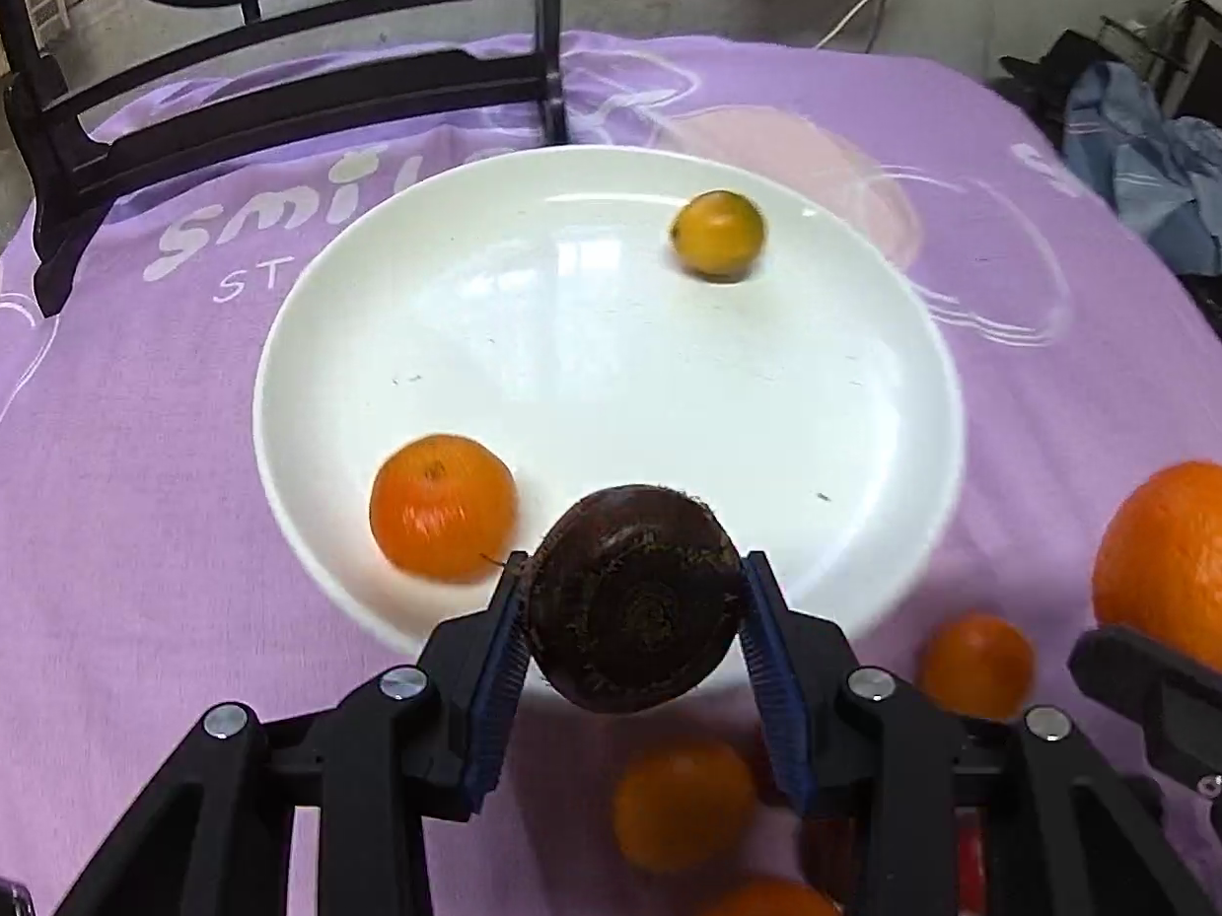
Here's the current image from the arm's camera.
the dark chestnut-like fruit seen at 640,596 or the white plate seen at 329,324 farther away - the white plate
the dark chestnut-like fruit seen at 640,596 measured width - 4.0 centimeters
